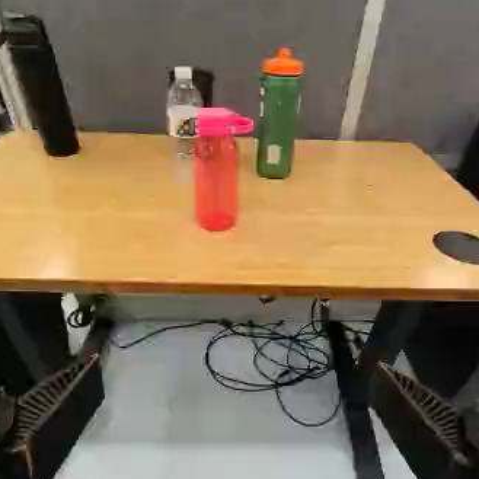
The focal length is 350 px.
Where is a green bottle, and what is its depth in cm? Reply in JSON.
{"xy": [280, 125], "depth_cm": 64.7}
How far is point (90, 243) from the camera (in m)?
0.522
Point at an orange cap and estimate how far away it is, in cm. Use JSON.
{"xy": [283, 61], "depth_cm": 59.6}
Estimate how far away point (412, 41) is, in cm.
80.6
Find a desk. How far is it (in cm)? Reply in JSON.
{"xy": [109, 240], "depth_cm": 52.9}
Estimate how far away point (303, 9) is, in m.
0.767
